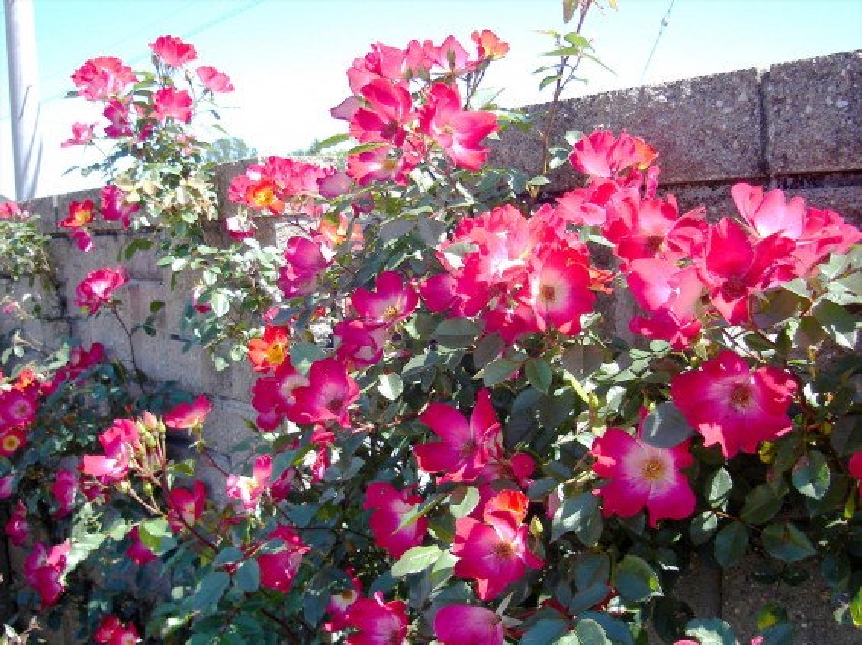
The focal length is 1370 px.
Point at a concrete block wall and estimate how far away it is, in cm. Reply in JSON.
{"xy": [730, 133], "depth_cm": 116.3}
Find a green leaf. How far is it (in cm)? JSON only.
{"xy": [578, 519], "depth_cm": 99.7}
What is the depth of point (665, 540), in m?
1.05
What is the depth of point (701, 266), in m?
0.92
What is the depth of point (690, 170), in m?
1.19
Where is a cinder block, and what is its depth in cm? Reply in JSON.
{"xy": [667, 124], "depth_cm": 120.8}
